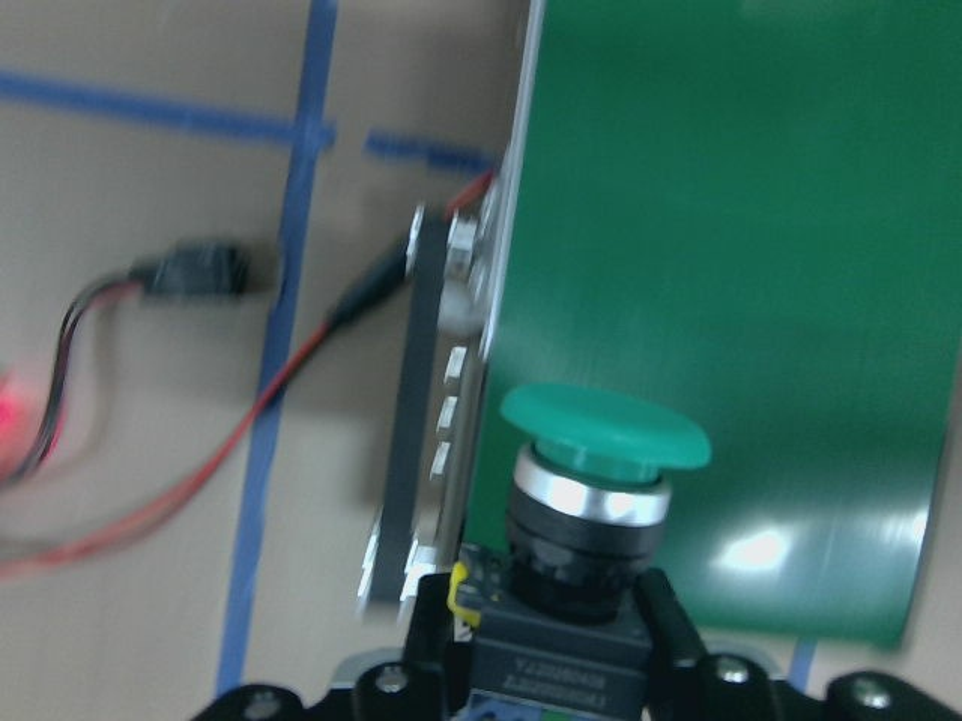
lateral correction for the green-capped button (cm) = right: 0.7
